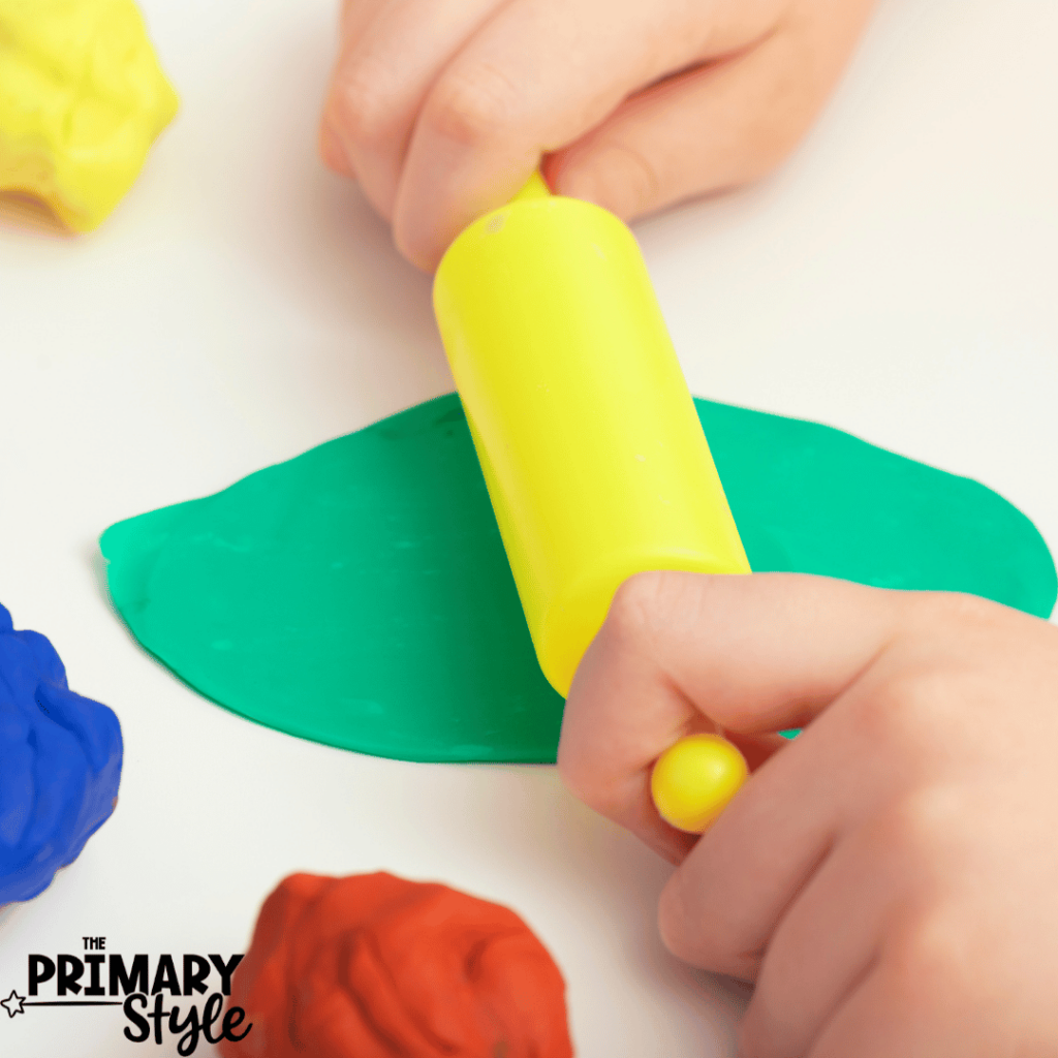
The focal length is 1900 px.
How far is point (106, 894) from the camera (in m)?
0.264
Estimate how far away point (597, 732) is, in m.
0.254
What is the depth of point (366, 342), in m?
0.351
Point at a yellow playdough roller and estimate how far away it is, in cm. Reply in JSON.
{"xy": [582, 438], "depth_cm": 28.2}
